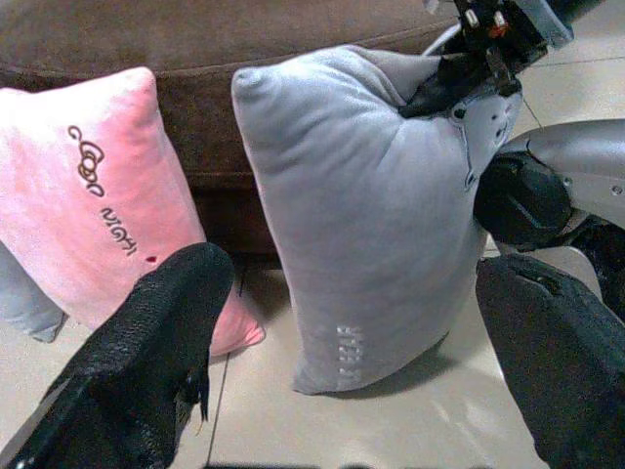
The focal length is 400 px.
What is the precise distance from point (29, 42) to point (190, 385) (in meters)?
0.488

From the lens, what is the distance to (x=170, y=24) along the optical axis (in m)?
0.365

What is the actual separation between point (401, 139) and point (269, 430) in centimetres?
40.1

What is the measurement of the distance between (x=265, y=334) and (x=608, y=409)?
0.553 meters

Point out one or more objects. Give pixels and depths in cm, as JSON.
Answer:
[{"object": "pillow", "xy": [360, 194], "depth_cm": 28.3}]

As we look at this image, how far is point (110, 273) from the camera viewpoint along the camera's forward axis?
412 millimetres

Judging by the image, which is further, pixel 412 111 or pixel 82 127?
pixel 82 127

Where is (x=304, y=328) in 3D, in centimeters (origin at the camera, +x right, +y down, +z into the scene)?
(-1.4, 10.4, 44.2)

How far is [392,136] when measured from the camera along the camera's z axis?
274 millimetres

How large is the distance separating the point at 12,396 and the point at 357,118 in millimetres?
630

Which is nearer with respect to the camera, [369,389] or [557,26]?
[557,26]

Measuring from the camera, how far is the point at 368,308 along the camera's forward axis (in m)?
0.360

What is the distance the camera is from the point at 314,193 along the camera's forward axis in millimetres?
287

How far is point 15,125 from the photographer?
353 mm

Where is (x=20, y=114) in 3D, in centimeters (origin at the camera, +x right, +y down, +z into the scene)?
(-26.6, -10.7, 35.4)

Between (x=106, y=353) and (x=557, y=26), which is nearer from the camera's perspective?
(x=106, y=353)

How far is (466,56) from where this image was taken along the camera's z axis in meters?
0.269

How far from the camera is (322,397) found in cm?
51.5
